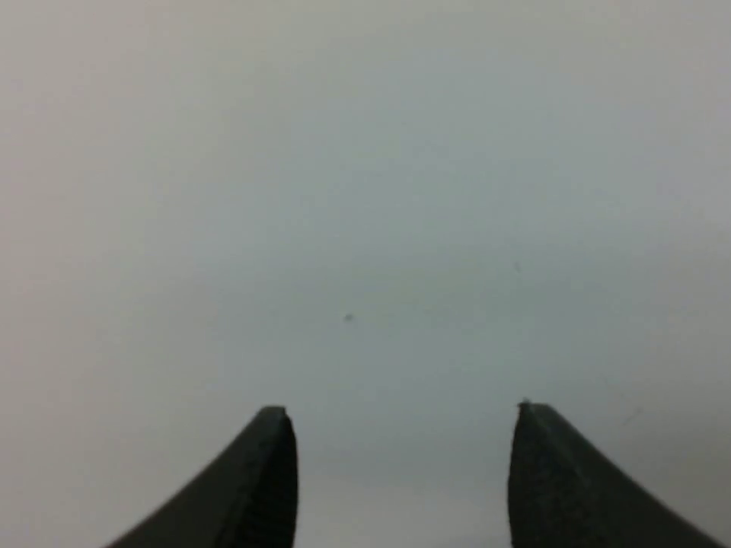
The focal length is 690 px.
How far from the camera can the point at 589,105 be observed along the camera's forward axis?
0.569 feet

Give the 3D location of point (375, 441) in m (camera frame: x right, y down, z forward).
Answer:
(0.004, 0.063, 0.259)

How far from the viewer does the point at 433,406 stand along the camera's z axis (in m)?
0.245

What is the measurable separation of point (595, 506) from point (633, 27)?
0.123 metres

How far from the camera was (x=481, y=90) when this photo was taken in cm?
17.3

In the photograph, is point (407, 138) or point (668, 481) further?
point (668, 481)

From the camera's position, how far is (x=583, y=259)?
202 millimetres

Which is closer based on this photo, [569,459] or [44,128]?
[569,459]

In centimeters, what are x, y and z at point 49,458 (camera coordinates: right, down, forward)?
(-12.3, 7.2, 27.3)

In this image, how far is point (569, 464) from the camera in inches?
3.56

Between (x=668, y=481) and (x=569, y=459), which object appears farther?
(x=668, y=481)

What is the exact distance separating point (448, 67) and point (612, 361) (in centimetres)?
11.7

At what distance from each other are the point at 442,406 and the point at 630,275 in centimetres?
8.1

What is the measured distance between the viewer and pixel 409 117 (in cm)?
17.8

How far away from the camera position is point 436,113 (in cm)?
17.7

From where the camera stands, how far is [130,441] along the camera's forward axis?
0.264 m

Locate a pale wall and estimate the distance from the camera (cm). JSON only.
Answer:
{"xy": [388, 229], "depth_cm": 19.9}
